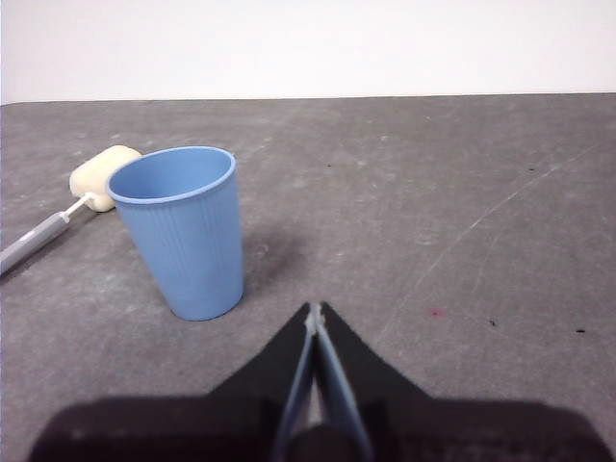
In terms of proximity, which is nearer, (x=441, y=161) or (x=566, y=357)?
(x=566, y=357)

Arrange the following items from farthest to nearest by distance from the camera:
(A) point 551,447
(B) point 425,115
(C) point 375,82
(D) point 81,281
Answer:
(C) point 375,82 → (B) point 425,115 → (D) point 81,281 → (A) point 551,447

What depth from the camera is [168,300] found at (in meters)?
0.313

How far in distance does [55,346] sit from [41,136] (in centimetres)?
53.9

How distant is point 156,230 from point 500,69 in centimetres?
61.2

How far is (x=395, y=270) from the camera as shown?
34.3 centimetres

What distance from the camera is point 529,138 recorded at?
1.749ft

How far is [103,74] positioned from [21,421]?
75.8cm

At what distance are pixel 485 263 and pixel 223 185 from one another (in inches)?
8.26

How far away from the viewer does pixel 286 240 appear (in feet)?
1.290

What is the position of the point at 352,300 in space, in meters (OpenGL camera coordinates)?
(0.027, -0.052, -0.318)

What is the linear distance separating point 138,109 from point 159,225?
2.036 feet

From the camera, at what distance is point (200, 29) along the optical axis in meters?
0.751

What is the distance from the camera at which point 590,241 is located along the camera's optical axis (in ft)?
1.152

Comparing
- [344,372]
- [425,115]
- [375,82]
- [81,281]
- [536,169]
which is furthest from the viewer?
[375,82]

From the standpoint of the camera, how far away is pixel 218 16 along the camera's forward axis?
733 millimetres

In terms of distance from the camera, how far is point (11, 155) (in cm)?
64.6

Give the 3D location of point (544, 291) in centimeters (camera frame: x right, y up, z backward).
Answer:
(16.2, -4.4, -30.8)

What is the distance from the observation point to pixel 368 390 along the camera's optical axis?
71 mm

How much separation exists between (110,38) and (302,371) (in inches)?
35.03

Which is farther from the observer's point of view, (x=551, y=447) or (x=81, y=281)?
(x=81, y=281)

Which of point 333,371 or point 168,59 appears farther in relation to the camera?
point 168,59

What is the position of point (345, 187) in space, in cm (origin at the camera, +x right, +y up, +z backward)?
(3.2, 4.6, -47.0)
